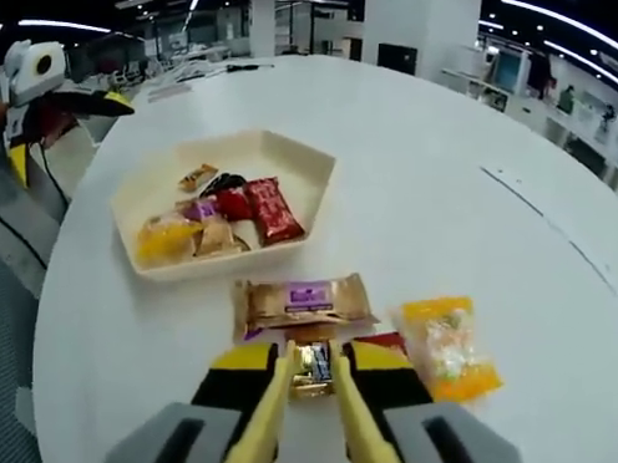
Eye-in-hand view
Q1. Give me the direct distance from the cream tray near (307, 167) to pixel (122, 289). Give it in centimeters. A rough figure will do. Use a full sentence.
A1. A string stretched from the cream tray near (307, 167) to pixel (122, 289) would measure 21 cm.

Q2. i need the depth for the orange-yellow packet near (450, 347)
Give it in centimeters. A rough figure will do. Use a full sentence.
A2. The camera is separated from the orange-yellow packet near (450, 347) by 12 cm.

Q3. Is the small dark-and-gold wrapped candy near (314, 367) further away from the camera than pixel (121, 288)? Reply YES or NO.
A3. NO

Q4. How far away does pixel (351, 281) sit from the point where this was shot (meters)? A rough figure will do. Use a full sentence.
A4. Relative to the camera, pixel (351, 281) sits at a depth of 0.16 m.

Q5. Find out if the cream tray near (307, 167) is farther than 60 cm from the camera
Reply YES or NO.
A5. NO

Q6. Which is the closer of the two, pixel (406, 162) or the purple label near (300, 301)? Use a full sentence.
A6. For pixel (406, 162) versus the purple label near (300, 301), closer to the camera is the purple label near (300, 301).

